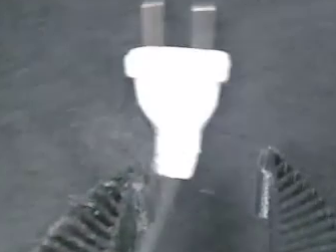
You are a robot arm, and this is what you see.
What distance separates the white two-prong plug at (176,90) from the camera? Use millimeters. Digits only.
130

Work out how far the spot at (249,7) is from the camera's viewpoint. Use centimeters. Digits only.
13

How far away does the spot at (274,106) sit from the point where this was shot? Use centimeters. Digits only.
14

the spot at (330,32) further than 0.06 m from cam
yep

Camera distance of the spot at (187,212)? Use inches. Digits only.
6

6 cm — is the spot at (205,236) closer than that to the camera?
nope

